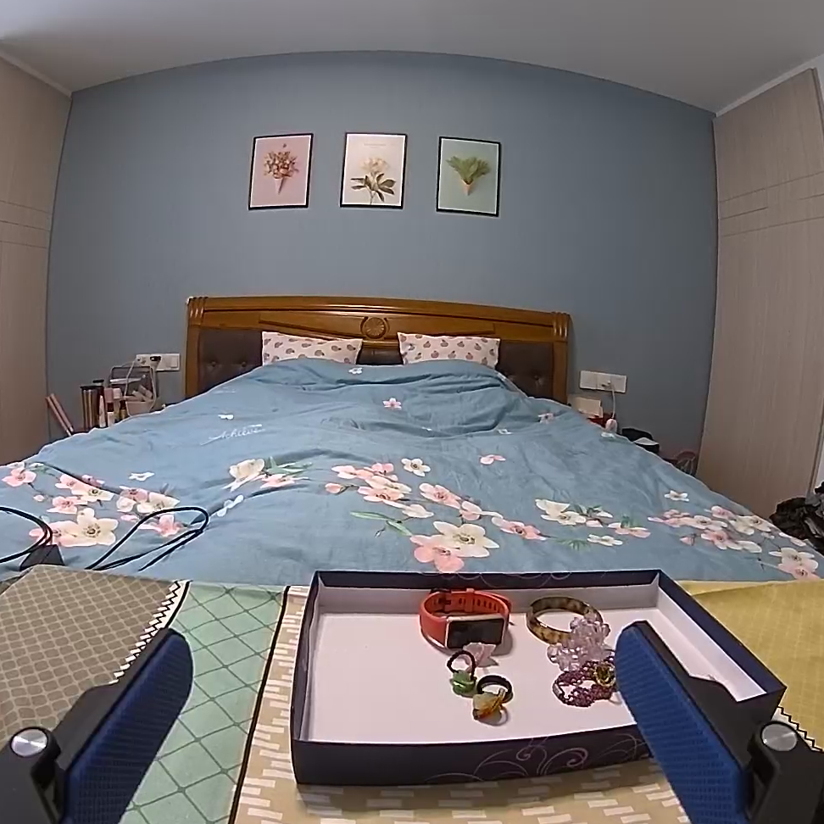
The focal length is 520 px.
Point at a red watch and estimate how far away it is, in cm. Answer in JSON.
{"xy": [465, 620], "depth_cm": 34.9}
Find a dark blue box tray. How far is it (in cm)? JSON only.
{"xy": [465, 759], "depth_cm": 22.8}
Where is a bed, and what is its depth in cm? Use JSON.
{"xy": [364, 484], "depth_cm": 84.8}
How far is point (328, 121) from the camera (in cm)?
210.6
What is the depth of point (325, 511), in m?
0.718
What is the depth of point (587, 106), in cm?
207.1
